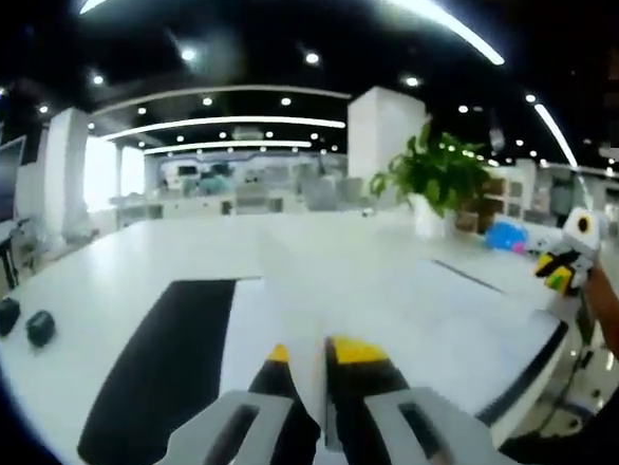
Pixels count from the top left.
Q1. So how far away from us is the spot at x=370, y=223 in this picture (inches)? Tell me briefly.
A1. The depth of the spot at x=370, y=223 is 34.0 in.

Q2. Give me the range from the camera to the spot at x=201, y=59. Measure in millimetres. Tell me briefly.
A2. In this image, the depth of the spot at x=201, y=59 is roughly 2347 mm.

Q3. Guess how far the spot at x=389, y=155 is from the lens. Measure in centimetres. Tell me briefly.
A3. Along the camera's viewing axis, the spot at x=389, y=155 is 322.0 cm out.

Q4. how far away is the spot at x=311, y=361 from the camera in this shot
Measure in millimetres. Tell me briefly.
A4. In this image, the depth of the spot at x=311, y=361 is roughly 166 mm.

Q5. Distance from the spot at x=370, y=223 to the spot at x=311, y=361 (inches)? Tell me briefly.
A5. Measured point to point, the spot at x=311, y=361 and the spot at x=370, y=223 are 29.5 in apart.

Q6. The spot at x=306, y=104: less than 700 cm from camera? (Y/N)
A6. Y

